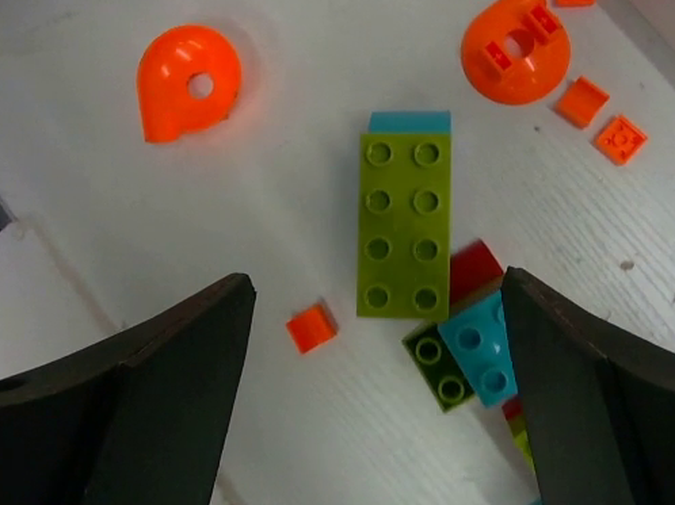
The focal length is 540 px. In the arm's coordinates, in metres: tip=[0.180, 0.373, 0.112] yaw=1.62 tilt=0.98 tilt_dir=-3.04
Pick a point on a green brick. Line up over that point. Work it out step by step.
Green brick: at (403, 233)
Going straight down, the gripper lands at: (387, 280)
Error right in the picture ≈ 0.006 m
Error up in the picture ≈ 0.016 m
Picture right, in the arm's axes = (cos(yaw), sin(yaw)) = (cos(1.62), sin(1.62)) = (-0.049, 0.999)
Picture up, in the arm's axes = (-sin(yaw), cos(yaw)) = (-0.999, -0.049)
Move = error right * picture right + error up * picture up = 0.006 * (-0.049, 0.999) + 0.016 * (-0.999, -0.049) = (-0.016, 0.005) m
Goal = tip + move = (0.180, 0.373) + (-0.016, 0.005) = (0.164, 0.378) m
Distance to move = sqrt((-0.016)^2 + 0.005^2) = 0.017 m
Lined up before the move (within 0.02 m)? 0.017 < 0.02, so yes
